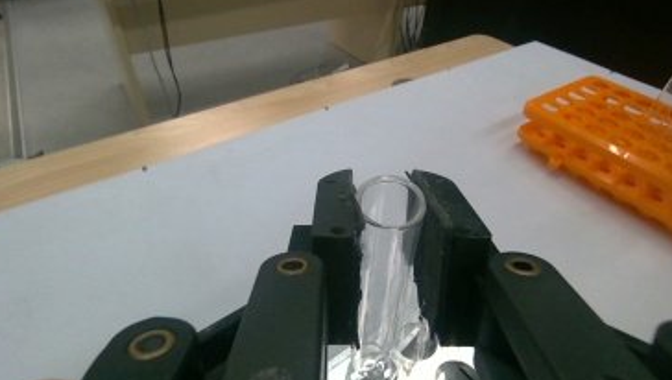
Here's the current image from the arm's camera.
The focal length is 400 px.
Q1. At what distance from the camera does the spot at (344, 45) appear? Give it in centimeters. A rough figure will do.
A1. 220

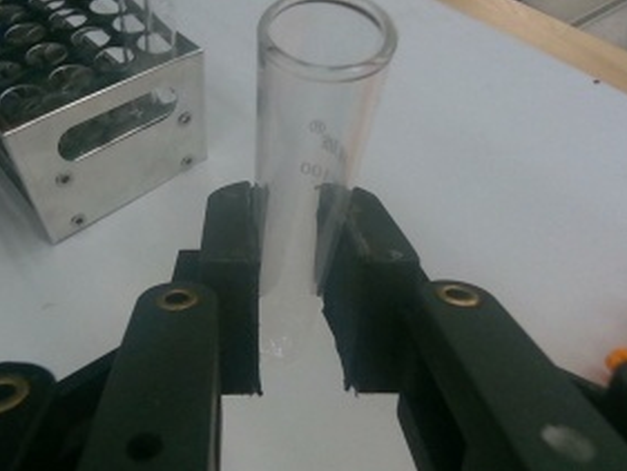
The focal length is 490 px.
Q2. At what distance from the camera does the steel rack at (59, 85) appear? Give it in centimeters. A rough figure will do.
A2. 20

